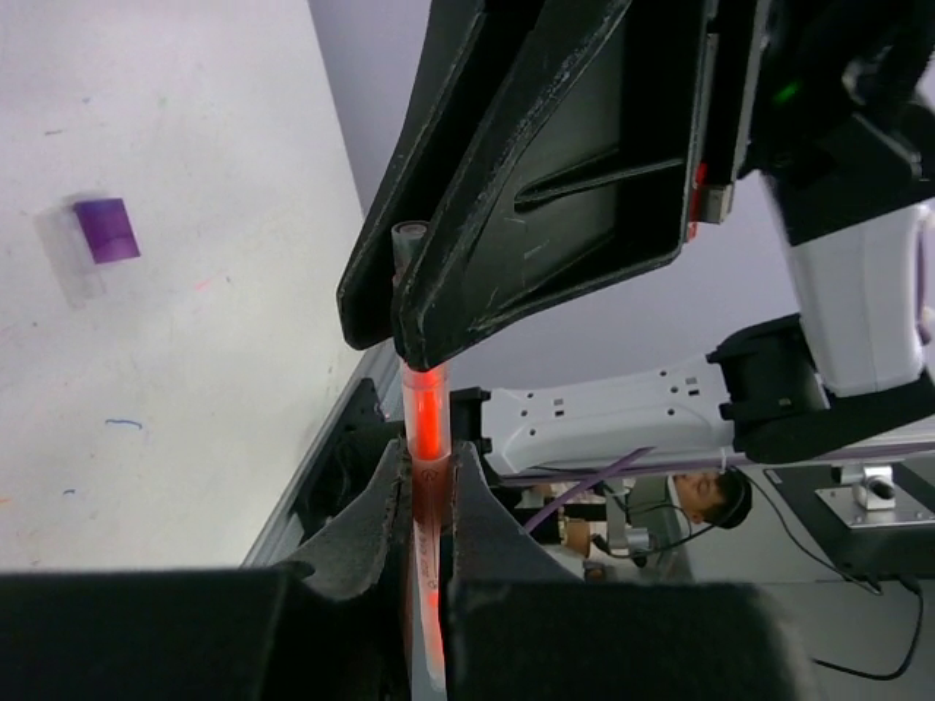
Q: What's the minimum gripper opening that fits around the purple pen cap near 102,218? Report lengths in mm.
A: It measures about 21 millimetres.
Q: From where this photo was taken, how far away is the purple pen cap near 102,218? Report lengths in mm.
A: Close to 278 millimetres.
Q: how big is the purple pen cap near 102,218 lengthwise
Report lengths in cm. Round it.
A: That's around 3 centimetres.
